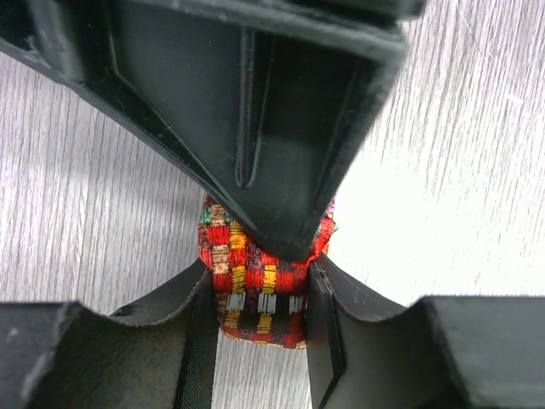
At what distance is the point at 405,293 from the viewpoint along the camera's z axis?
0.511 ft

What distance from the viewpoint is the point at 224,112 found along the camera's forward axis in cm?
7.3

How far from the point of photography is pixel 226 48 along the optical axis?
0.063m

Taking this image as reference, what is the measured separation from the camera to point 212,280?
0.109 metres

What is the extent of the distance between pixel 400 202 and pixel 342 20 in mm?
119

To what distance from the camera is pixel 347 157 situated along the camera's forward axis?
68 millimetres

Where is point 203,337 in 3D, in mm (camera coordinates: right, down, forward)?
(-19, 36, 92)

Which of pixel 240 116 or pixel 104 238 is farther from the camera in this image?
pixel 104 238

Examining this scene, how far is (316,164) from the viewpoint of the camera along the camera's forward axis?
0.077 metres

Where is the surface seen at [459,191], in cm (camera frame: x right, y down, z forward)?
(8.6, -0.7, 15.3)

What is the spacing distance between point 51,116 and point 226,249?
0.107 metres

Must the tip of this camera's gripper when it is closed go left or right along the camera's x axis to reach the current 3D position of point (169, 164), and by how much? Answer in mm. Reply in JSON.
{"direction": "left", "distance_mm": 43}

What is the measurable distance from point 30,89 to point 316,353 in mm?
161

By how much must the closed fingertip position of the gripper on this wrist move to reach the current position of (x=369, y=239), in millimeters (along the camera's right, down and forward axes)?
(47, -3, 4)

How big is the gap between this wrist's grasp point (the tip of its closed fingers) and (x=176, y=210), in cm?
4.4

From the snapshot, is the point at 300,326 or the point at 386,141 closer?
the point at 300,326

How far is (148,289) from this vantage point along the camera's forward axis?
153 millimetres

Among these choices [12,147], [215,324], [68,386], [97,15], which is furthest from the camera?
[12,147]

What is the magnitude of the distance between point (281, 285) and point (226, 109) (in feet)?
0.203

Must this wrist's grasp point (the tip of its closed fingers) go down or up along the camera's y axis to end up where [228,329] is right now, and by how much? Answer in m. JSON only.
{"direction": "down", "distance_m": 0.023}

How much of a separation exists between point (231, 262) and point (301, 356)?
7.6 centimetres

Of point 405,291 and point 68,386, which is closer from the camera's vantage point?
point 68,386

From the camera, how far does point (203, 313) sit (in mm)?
90

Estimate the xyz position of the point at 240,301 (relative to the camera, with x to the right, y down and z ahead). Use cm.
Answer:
(-1.1, 3.1, 11.0)

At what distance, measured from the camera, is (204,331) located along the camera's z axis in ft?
0.307

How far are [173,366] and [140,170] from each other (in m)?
0.107

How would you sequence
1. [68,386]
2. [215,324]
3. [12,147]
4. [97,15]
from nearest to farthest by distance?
[68,386] < [97,15] < [215,324] < [12,147]
